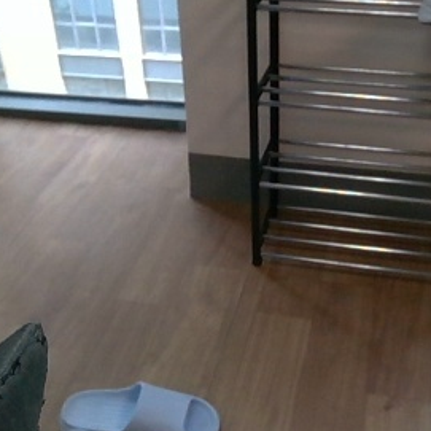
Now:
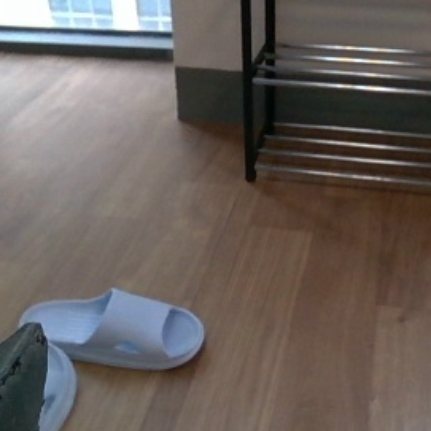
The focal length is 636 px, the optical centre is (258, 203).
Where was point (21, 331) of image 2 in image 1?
on the gripper
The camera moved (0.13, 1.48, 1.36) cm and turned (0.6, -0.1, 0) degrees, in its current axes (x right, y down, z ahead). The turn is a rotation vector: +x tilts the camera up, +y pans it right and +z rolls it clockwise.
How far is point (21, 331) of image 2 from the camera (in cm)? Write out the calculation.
In image 1: it moves with the camera, so can't triangulate
Depth ≈ 9.1 cm
